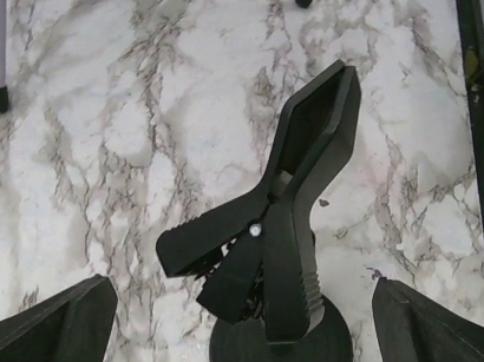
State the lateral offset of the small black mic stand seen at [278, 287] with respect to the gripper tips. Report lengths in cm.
1.1 centimeters to the right
